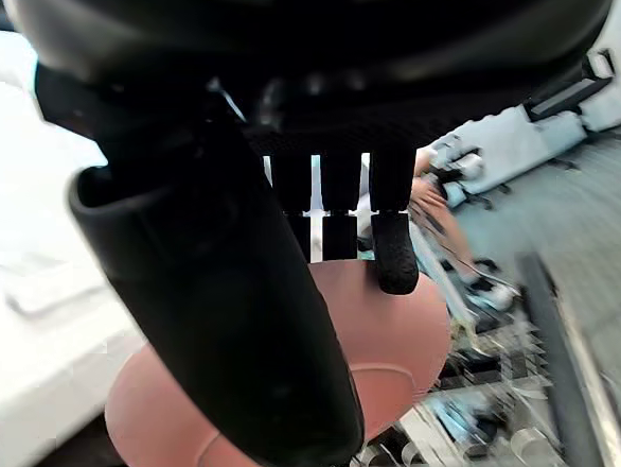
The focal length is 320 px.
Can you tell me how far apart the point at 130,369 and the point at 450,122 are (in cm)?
14.1

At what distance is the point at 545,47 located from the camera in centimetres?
4.6

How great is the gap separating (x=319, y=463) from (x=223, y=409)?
1.48 inches

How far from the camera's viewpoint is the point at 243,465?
0.146m

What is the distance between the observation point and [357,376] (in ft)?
0.433

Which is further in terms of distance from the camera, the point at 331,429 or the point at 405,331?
the point at 405,331

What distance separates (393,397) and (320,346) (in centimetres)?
10.3

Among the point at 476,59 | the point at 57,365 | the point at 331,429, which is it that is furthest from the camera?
the point at 57,365

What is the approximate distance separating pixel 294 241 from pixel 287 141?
0.094ft

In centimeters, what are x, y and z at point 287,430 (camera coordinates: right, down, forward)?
(-0.5, 4.6, 7.3)

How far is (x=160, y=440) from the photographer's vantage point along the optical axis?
125 mm

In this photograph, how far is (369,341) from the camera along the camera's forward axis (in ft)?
0.412

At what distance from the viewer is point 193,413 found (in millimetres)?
122

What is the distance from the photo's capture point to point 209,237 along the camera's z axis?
52 millimetres

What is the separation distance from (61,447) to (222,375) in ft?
0.948

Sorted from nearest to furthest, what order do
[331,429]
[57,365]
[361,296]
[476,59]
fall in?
[476,59] → [331,429] → [361,296] → [57,365]

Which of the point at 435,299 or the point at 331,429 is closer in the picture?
the point at 331,429

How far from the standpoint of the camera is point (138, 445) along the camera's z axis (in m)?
0.125

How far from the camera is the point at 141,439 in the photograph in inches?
4.88

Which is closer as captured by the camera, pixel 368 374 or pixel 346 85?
pixel 346 85

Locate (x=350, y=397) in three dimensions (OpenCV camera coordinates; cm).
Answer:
(1.0, 4.3, 8.4)

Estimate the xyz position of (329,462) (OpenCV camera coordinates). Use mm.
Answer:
(5, 62, 86)
